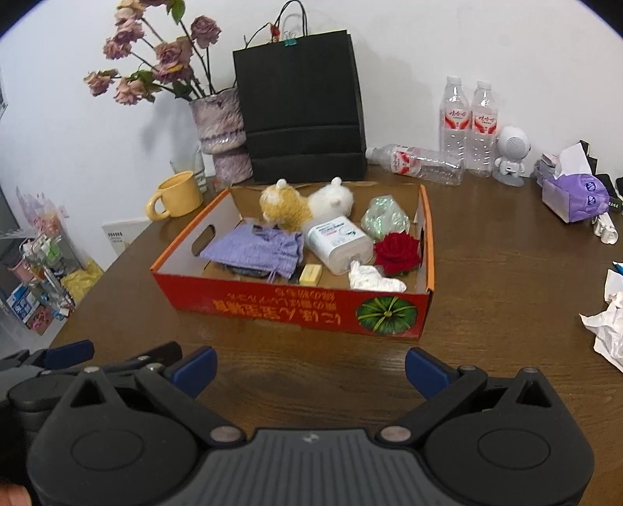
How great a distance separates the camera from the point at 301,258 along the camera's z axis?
1.244 feet

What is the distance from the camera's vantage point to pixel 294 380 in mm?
276

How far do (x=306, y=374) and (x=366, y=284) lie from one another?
0.378ft

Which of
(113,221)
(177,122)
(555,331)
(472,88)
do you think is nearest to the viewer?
(555,331)

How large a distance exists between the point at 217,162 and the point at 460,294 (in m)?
0.62

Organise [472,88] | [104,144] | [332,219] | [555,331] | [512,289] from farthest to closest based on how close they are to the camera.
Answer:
[104,144] → [472,88] → [332,219] → [512,289] → [555,331]

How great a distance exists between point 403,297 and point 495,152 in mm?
533

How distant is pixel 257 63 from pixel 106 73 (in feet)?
1.28

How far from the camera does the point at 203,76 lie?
546 mm

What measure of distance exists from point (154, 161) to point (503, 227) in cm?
100.8

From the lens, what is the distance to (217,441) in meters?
0.05

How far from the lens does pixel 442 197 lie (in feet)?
1.65

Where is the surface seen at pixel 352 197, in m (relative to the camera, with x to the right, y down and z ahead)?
(0.059, -0.123, 0.415)

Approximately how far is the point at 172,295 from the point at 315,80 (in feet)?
1.53

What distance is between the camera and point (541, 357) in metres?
0.23

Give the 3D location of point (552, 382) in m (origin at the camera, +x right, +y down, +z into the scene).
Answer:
(0.249, 0.106, 0.210)

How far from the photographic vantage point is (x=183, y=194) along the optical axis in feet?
1.92

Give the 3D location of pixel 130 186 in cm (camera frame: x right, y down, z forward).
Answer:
(-70.9, -36.8, 92.5)

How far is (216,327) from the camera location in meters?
0.34

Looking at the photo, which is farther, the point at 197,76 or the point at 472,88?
the point at 197,76

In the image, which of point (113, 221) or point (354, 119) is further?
point (113, 221)

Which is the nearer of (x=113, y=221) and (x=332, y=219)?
(x=332, y=219)

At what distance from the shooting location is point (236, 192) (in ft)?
1.60
